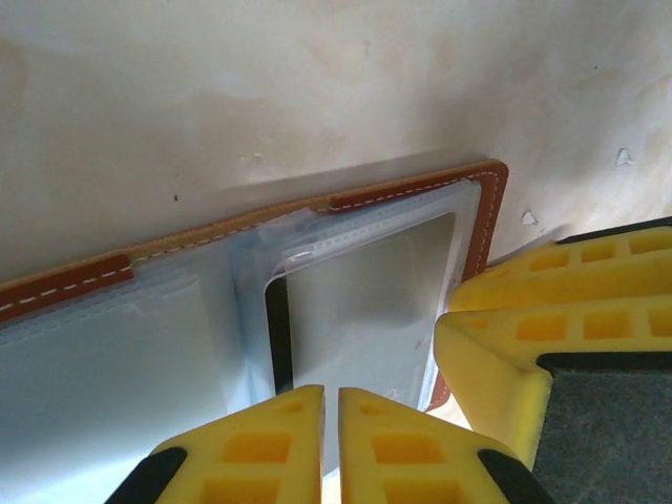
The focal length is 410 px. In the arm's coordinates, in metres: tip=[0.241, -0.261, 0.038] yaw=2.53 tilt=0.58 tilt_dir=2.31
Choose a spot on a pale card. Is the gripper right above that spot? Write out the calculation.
Pale card: at (368, 305)
Where the gripper would land: (308, 374)
Offset right in the image ≈ 0.017 m
Offset up in the image ≈ 0.013 m
Image right, in the arm's axes = (cos(yaw), sin(yaw)) = (cos(2.53), sin(2.53)) = (-0.819, 0.574)
Image up, in the arm's axes = (-sin(yaw), cos(yaw)) = (-0.574, -0.819)
Move = offset right · image right + offset up · image up = 0.017 · (-0.819, 0.574) + 0.013 · (-0.574, -0.819) = (-0.021, -0.001) m
New position = tip + move = (0.241, -0.261) + (-0.021, -0.001) = (0.220, -0.262) m
Length of the move = √((-0.021)² + (-0.001)²) = 0.021 m
Lined up (within 0.02 m)? 0.021 ≥ 0.02, so no
